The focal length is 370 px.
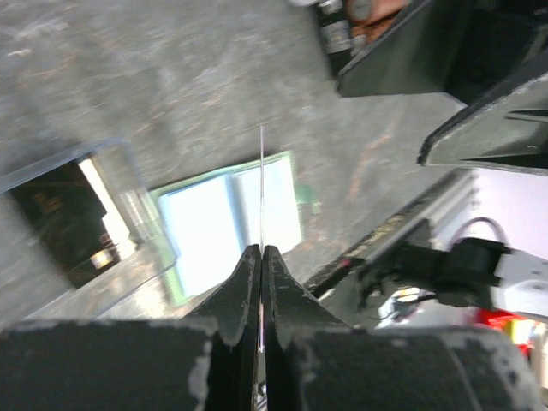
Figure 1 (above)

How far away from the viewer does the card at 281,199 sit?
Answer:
Around 39.0 centimeters
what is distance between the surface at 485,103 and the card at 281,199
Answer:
Around 25.8 centimeters
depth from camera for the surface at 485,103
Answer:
Around 14.6 centimeters
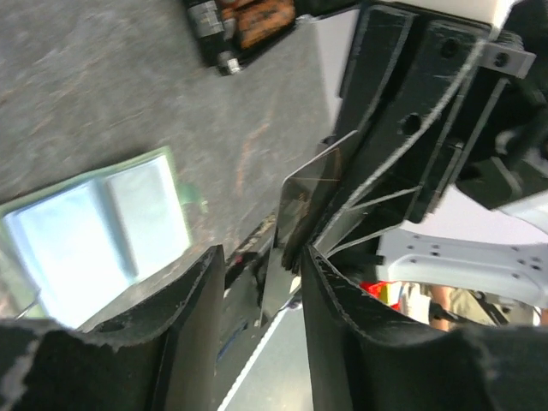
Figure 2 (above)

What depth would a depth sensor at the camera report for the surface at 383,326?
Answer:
Around 7.2 centimeters
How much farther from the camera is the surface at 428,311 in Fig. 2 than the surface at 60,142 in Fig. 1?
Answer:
115.1 centimeters
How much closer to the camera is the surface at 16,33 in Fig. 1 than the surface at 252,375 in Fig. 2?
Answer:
26.9 centimeters
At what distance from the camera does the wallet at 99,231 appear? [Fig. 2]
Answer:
Around 28.6 centimeters
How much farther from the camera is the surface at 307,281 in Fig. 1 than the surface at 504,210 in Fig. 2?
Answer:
14.4 centimeters
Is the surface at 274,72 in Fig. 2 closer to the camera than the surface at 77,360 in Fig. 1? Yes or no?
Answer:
No
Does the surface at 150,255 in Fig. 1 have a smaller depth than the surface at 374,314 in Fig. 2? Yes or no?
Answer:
No
